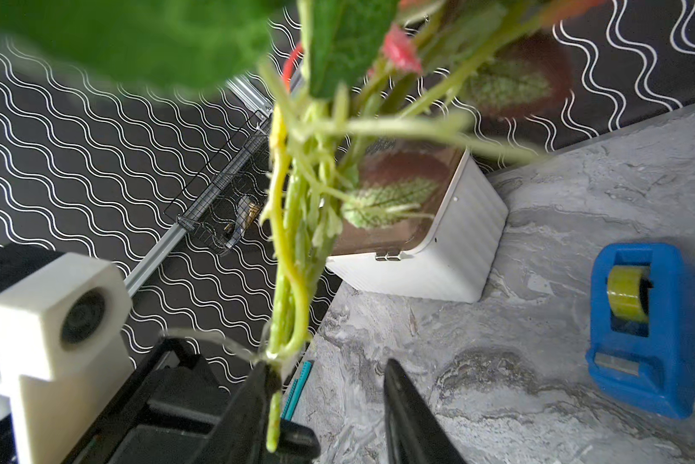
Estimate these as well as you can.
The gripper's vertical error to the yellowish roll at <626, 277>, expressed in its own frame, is 2 inches down.
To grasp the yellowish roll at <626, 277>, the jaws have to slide right.
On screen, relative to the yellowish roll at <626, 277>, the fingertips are lower.
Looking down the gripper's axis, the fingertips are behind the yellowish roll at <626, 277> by 5 inches.
